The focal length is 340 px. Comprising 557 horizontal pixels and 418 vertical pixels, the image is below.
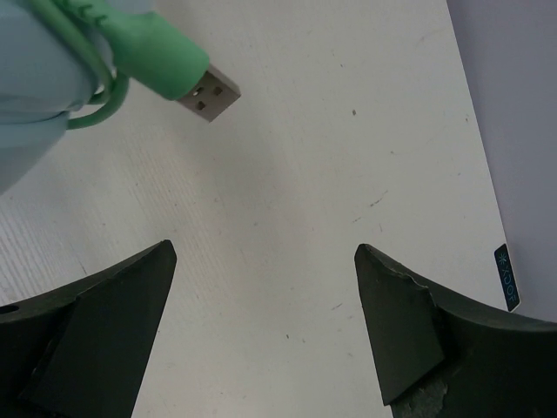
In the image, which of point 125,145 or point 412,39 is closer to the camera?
point 125,145

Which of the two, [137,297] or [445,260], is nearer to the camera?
[137,297]

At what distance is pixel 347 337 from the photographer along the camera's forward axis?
0.403 meters

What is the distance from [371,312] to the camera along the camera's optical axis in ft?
0.423

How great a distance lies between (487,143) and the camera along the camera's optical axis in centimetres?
50.7

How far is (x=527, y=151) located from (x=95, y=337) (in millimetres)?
558

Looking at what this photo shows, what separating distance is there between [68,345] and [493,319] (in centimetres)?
9.3

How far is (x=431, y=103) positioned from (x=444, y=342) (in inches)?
18.08

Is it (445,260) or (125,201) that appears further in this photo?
(445,260)

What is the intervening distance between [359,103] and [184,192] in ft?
0.767

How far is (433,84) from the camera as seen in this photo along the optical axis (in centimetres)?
46.2

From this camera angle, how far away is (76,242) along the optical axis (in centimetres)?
28.1

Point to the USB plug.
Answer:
(202, 91)

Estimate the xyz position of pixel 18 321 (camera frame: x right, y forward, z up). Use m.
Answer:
(-0.049, 0.063, -0.020)

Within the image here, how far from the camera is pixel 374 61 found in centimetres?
41.6

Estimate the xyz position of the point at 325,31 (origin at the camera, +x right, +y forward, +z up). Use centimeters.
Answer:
(5.4, 38.6, 20.8)

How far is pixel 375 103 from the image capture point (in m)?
0.418

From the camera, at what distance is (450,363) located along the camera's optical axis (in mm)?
70
